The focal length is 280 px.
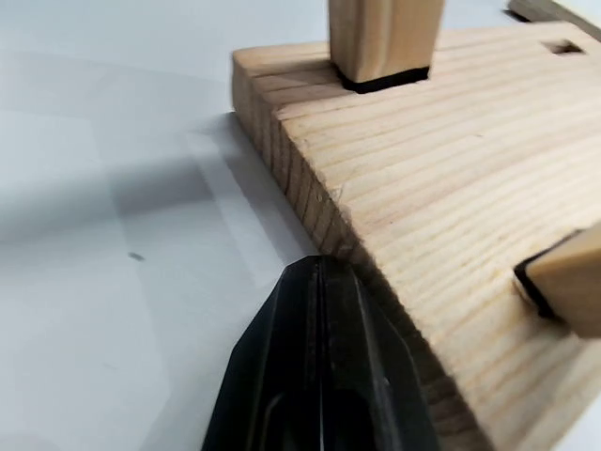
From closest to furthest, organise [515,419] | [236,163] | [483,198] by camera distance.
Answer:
[515,419] → [483,198] → [236,163]

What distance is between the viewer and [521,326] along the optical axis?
74 mm

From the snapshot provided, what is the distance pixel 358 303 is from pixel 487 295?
0.038 m

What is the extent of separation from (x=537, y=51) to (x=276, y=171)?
160 millimetres

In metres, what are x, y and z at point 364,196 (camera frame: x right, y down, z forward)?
(0.016, -0.015, 0.087)

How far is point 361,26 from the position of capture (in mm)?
102

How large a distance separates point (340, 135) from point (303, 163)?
19mm

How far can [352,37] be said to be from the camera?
4.17 inches

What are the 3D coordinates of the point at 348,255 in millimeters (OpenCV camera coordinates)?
(11, 3, 86)

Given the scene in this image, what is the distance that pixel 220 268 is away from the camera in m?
0.099

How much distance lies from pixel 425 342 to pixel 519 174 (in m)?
0.073

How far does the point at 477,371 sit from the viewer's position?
0.223 ft

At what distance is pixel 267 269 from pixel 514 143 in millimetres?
104

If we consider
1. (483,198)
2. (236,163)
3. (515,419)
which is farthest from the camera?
(236,163)

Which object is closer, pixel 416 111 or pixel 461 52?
pixel 416 111

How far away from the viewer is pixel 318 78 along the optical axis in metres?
0.119

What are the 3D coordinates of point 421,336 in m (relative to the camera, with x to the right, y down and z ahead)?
(0.027, 0.023, 0.071)

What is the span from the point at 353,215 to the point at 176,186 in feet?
0.240

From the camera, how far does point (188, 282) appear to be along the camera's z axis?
9.5cm

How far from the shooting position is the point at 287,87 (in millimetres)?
113

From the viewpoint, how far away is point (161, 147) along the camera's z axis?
4.73 inches

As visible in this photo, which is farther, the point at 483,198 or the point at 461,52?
the point at 461,52
